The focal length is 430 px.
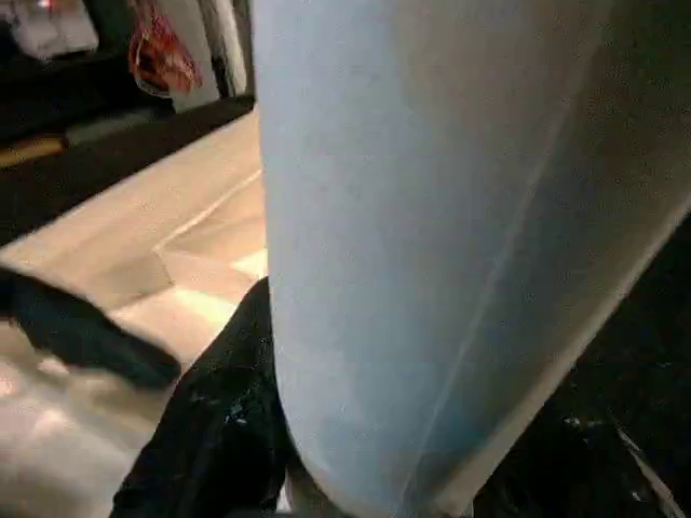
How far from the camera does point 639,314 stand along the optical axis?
314 mm

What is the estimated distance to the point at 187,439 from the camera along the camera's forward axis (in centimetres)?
6.4

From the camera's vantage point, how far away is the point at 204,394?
70 millimetres

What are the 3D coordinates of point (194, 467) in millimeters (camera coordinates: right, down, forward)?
(-22, 30, 61)

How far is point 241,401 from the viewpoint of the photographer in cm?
6.9

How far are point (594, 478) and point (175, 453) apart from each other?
6.4cm

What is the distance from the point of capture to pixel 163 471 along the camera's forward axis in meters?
0.061

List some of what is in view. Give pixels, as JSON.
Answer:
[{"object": "leg", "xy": [432, 239]}]

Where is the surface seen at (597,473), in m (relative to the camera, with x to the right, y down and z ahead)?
(0.039, 0.033, 0.065)

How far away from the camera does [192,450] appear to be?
6.3 cm

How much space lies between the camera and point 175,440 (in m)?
0.064

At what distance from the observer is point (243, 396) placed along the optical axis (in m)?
0.069
